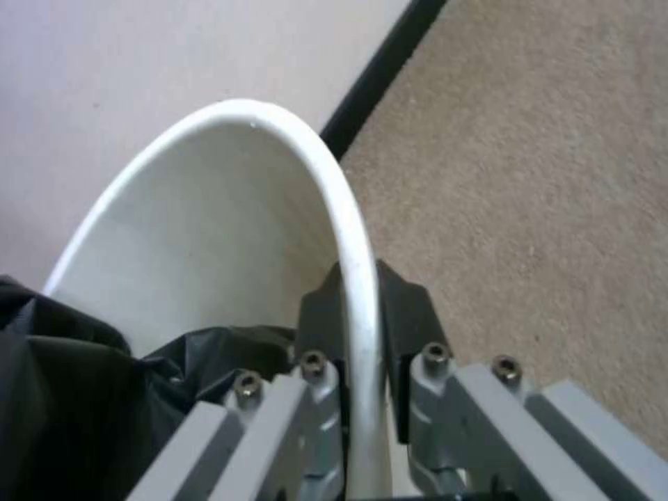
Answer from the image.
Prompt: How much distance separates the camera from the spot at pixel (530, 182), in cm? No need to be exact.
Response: 40 centimeters

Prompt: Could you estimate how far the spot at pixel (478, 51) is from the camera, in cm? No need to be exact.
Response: 50 centimeters

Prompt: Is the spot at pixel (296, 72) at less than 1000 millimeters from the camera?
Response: yes

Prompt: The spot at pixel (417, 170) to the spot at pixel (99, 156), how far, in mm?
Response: 376 millimeters

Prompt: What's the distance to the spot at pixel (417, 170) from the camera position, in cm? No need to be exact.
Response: 47 centimeters

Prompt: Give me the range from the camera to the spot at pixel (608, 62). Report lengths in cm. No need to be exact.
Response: 41 centimeters

